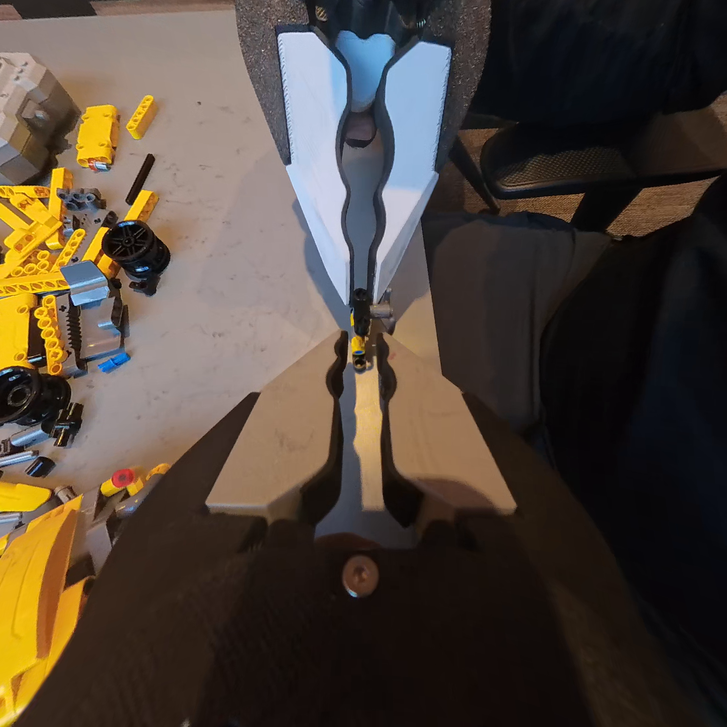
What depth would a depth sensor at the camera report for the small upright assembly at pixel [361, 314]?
14.7 cm
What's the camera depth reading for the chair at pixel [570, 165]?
27.5 cm
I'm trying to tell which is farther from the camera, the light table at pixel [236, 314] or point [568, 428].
point [568, 428]
